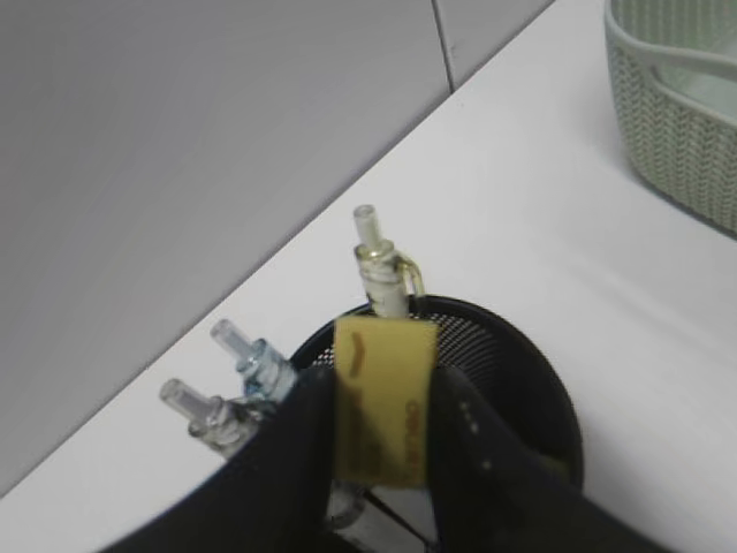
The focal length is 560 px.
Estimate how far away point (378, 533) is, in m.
0.145
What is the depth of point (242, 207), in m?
0.290
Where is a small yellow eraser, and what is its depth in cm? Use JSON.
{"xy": [385, 356], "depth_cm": 11.3}
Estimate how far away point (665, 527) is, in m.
0.200
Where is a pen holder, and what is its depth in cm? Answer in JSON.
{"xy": [502, 363], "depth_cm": 15.3}
